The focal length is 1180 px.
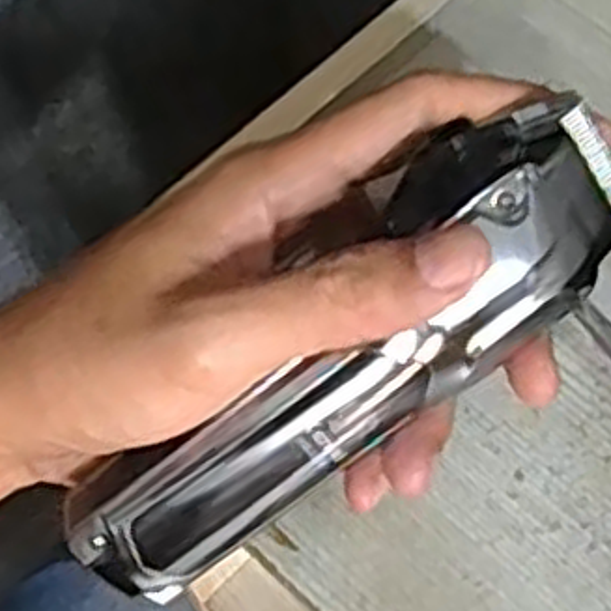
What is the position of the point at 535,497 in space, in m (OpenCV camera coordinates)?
(0.065, 0.054, 0.326)

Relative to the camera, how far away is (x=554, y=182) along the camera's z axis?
28.5 cm

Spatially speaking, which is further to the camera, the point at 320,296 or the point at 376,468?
the point at 376,468

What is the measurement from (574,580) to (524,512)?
0.024 metres

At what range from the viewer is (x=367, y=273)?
268 mm

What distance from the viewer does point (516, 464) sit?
1.088ft

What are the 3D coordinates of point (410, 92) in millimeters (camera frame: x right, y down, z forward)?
(26, -52, 300)

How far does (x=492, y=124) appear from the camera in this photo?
0.298m

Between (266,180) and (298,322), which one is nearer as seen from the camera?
(298,322)

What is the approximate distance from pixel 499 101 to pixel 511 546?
120 mm

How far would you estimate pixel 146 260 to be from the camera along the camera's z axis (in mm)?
291

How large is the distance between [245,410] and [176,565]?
0.167 feet

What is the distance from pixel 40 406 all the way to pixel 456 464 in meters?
0.117

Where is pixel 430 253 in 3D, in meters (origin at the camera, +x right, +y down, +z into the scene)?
(0.028, -0.012, 0.266)

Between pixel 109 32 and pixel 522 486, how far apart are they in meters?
0.457

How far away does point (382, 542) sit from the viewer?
0.325 m

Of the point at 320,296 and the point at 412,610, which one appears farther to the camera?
the point at 412,610

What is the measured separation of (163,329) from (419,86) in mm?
89

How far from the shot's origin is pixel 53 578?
698 millimetres

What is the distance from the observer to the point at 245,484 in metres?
0.305

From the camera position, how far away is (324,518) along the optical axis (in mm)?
329
